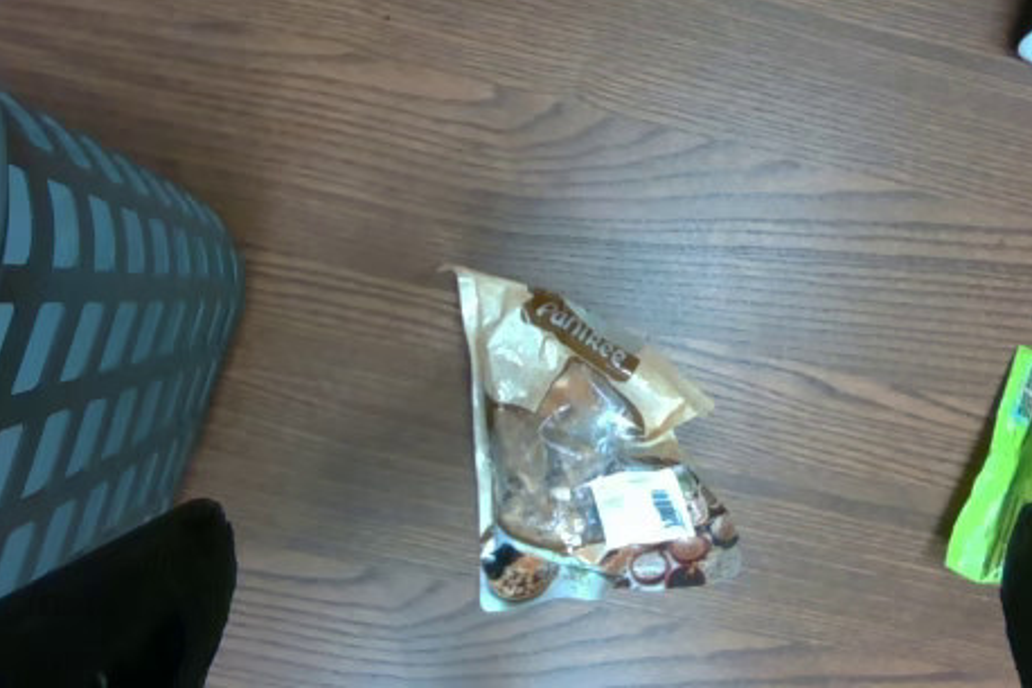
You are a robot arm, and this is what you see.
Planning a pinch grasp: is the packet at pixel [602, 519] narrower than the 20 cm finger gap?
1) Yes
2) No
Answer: 1
